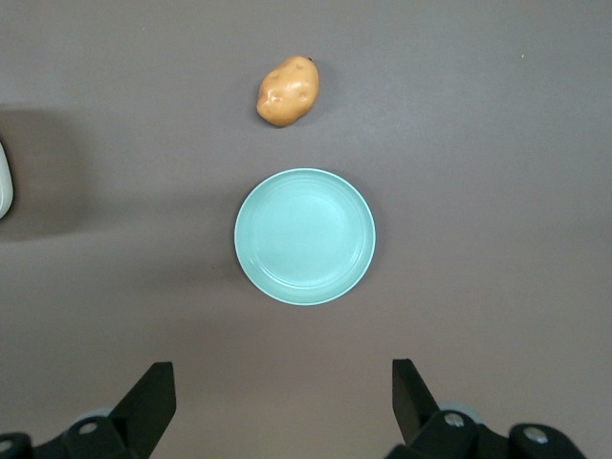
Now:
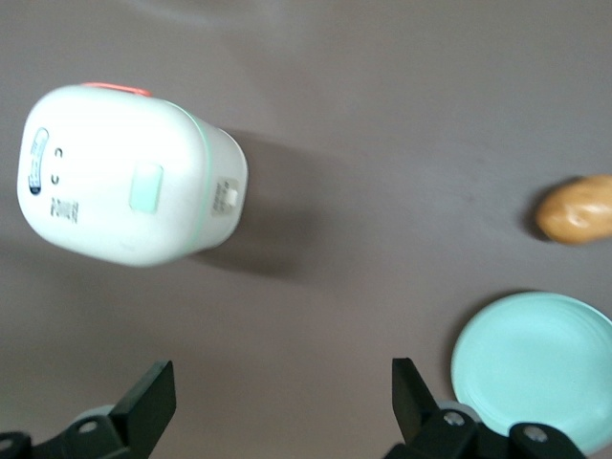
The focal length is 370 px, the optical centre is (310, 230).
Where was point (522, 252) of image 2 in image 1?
[264, 142]
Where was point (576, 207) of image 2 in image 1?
[272, 90]
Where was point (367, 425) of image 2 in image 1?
[201, 328]
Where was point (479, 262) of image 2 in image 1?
[233, 162]
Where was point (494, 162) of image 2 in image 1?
[213, 70]
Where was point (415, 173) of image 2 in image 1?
[152, 102]
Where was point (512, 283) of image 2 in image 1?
[265, 171]
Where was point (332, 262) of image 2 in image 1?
[115, 204]
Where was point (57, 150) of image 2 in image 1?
out of view
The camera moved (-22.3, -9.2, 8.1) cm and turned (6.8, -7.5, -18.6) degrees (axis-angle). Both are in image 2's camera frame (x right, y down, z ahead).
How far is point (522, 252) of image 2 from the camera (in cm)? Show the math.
Match in image 1: (264, 142)
Lens distortion: small
With the camera's turn undone = (264, 142) rotated by (-6.8, 7.5, 18.6) degrees = (335, 185)
Parallax in x = 335 − 522 = -187 px
Pixels from centre = 335 − 310 = 25 px
Depth = (focal length × move right − pixels from centre × move ahead) / parallax = (370 × (-22.3) − 25 × 8.1) / (-187) = (-8251 − 202.5) / (-187) = -8453.5 / (-187) = 45.2 cm
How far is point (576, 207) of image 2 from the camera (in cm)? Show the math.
Match in image 1: (272, 90)
Lens distortion: small
With the camera's turn undone = (272, 90) rotated by (-6.8, 7.5, 18.6) degrees = (358, 140)
Parallax in x = 358 − 576 = -218 px
Pixels from centre = 358 − 310 = 48 px
Depth = (focal length × move right − pixels from centre × move ahead) / parallax = (370 × (-22.3) − 48 × 8.1) / (-218) = (-8251 − 388.8) / (-218) = -8639.8 / (-218) = 39.6 cm
